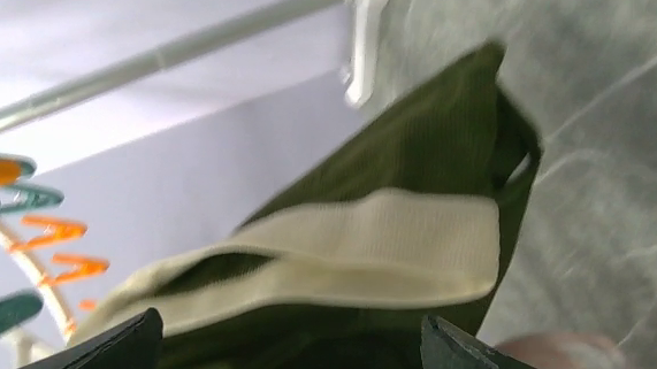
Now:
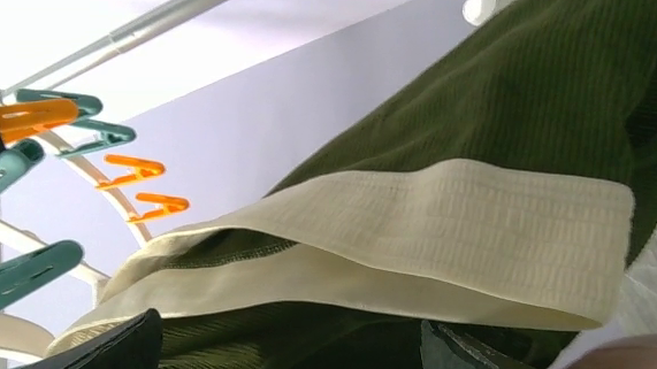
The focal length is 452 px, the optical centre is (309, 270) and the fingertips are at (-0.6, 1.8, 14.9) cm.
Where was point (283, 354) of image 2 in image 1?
[254, 366]
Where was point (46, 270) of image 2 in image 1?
[6, 318]
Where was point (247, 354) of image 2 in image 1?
out of view
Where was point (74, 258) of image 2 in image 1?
[32, 307]
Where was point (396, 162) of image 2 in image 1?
[340, 197]
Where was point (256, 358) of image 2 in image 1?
out of view
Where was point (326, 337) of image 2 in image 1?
[288, 349]
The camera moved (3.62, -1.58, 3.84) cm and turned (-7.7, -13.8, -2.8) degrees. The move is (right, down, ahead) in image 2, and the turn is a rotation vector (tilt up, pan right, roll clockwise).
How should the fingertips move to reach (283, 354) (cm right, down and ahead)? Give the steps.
Same point in image 1: (254, 366)
Lens distortion: small
With the camera's turn undone = (254, 366) rotated by (7.7, 13.8, 2.8) degrees = (360, 304)
Disparity in x = 360 - 283 = 77 px
Pixels from centre = 360 - 309 = 51 px
Depth = (focal length * move right - pixels from centre * move ahead) / disparity = (452 * 3.62 - 51 * 3.84) / 77 = (1636.24 - 195.84) / 77 = 1440.4 / 77 = 18.7 cm
Right of the camera = (x - centre x) * depth / focal length = (283 - 309) * 18.7 / 452 = -1.1 cm
Down from the camera = (y - centre y) * depth / focal length = (354 - 270) * 18.7 / 452 = 3.5 cm
Offset = (right, down, depth) - fingertips = (-1.1, 3.5, 18.7) - (-0.6, 1.8, 14.9) = (-0.5, 1.7, 3.8) cm
Between the fingers? no
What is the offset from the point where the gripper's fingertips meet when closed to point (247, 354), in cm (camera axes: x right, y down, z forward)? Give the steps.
Same point in image 1: out of view, so can't triangulate
Estimated depth: about 18.4 cm
Right of the camera = (x - centre x) * depth / focal length = (247 - 309) * 18.4 / 452 = -2.5 cm
Down from the camera = (y - centre y) * depth / focal length = (354 - 270) * 18.4 / 452 = 3.4 cm
Offset = (right, down, depth) - fingertips = (-2.5, 3.4, 18.4) - (-0.6, 1.8, 14.9) = (-1.9, 1.6, 3.5) cm
Between the fingers? no
